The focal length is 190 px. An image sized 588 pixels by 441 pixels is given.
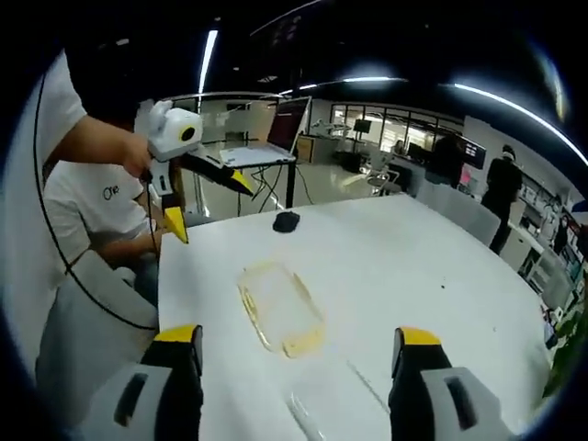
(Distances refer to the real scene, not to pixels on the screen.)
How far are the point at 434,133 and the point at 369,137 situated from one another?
75.18 inches

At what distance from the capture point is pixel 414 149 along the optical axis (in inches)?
137.27

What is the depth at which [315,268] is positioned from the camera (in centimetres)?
40.9

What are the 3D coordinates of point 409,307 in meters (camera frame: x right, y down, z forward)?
(0.234, 0.148, 0.325)

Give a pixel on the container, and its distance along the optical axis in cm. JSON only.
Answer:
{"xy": [280, 308], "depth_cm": 31.6}

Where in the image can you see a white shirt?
[96,216]

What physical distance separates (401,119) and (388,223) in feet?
17.226

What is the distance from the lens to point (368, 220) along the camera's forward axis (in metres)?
0.637

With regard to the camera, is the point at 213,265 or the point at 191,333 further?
the point at 213,265

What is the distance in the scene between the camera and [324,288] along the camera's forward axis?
364 mm

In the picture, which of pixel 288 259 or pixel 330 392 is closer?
pixel 330 392

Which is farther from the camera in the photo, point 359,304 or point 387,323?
point 359,304

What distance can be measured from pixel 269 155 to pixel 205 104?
17.943 ft

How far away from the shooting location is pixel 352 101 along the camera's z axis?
4678mm

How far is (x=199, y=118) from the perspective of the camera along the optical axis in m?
0.213

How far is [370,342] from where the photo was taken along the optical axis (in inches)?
10.37

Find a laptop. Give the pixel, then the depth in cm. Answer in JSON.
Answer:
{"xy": [262, 152], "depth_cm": 75.8}

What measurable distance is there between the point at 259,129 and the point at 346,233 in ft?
19.270

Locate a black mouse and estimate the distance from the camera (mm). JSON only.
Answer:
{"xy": [287, 221], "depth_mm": 523}

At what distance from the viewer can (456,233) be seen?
2.112 ft

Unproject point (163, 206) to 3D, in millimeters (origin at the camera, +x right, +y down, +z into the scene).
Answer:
(-169, -37, 205)
